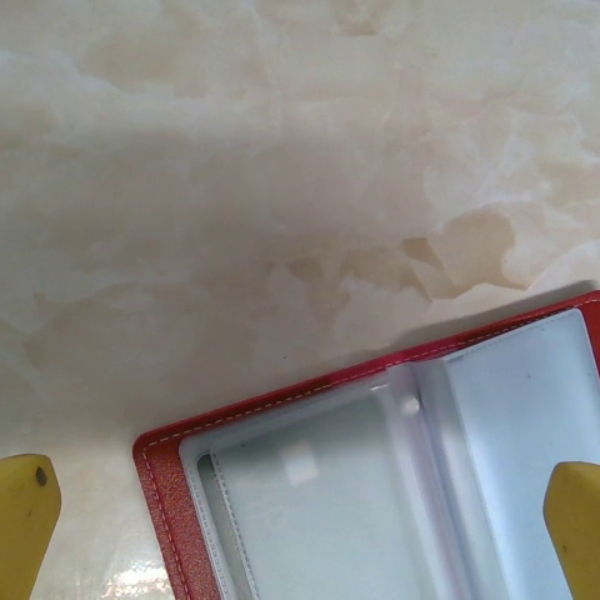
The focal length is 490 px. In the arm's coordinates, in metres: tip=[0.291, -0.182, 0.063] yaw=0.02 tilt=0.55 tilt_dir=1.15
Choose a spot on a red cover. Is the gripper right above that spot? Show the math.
Red cover: pixel (160, 468)
Spot straight below the gripper: (259, 429)
Gap right in the image ≈ -0.027 m
Gap up in the image ≈ -0.009 m
Image right, in the arm's axes = (cos(yaw), sin(yaw)) = (cos(0.02), sin(0.02)) = (1.000, 0.020)
Image up, in the arm's axes = (-sin(yaw), cos(yaw)) = (-0.020, 1.000)
Move = gap right × image right + gap up × image up = -0.027 × (1.000, 0.020) + (-0.009) × (-0.020, 1.000) = (-0.027, -0.010) m
Goal = tip + move = (0.291, -0.182) + (-0.027, -0.010) = (0.264, -0.192) m
Distance to move = √((-0.027)² + (-0.010)²) = 0.029 m
Lined up (within 0.02 m)? 0.029 ≥ 0.02, so no
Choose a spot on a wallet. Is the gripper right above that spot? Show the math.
Wallet: pixel (383, 478)
Spot straight below the gripper: (259, 429)
Gap right in the image ≈ 0.038 m
Gap up in the image ≈ -0.017 m
Image right, in the arm's axes = (cos(yaw), sin(yaw)) = (cos(0.02), sin(0.02)) = (1.000, 0.020)
Image up, in the arm's axes = (-sin(yaw), cos(yaw)) = (-0.020, 1.000)
Move = gap right × image right + gap up × image up = 0.038 × (1.000, 0.020) + (-0.017) × (-0.020, 1.000) = (0.038, -0.016) m
Goal = tip + move = (0.291, -0.182) + (0.038, -0.016) = (0.329, -0.198) m
Distance to move = √(0.038² + (-0.016)²) = 0.041 m
Lined up (within 0.02 m)? 0.041 ≥ 0.02, so no
